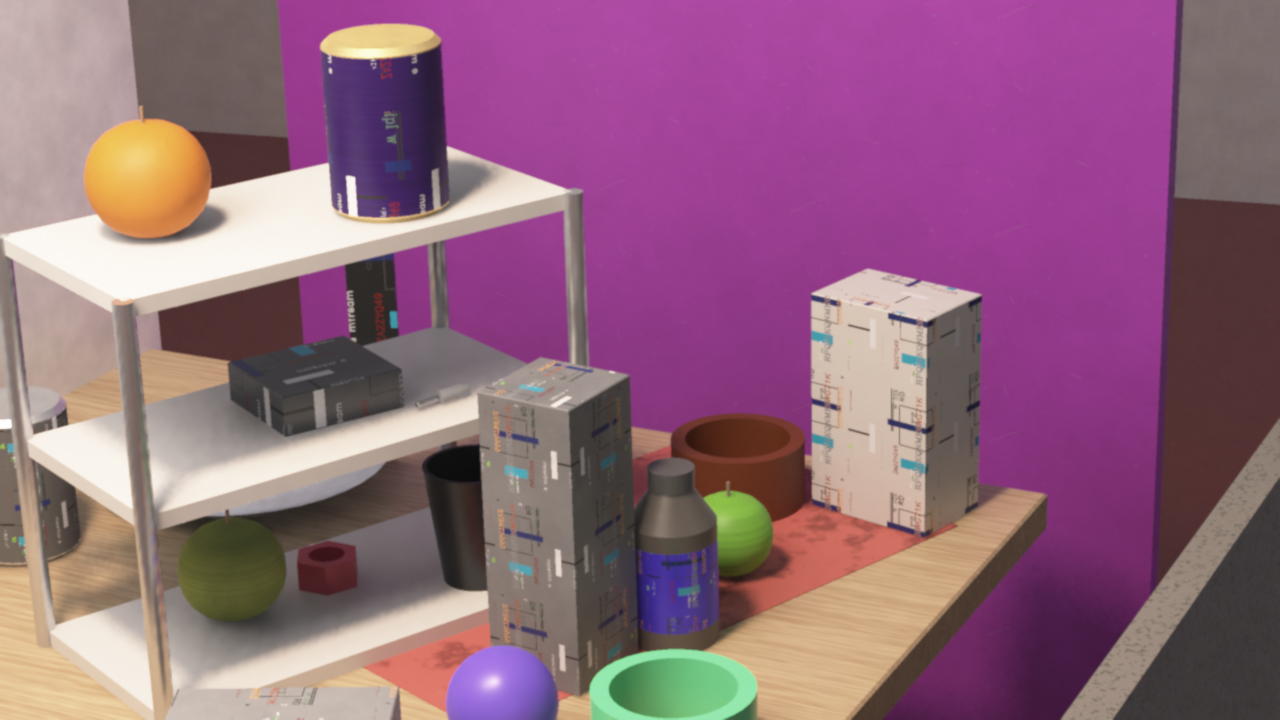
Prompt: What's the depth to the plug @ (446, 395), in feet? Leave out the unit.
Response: 6

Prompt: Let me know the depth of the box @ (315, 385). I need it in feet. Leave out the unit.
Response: 5

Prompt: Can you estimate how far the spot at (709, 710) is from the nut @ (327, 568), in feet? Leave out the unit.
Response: 1

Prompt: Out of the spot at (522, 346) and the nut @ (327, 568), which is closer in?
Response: nut @ (327, 568)

